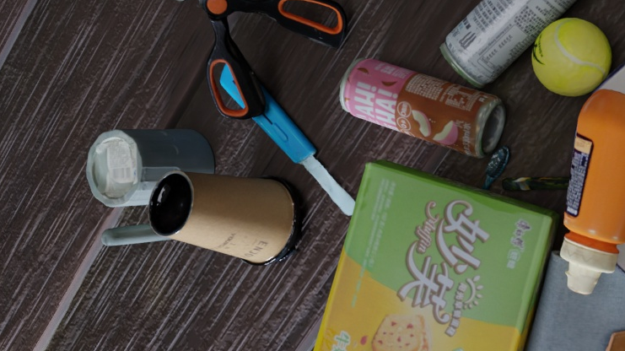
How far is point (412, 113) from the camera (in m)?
0.677
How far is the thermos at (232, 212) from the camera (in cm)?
75.3
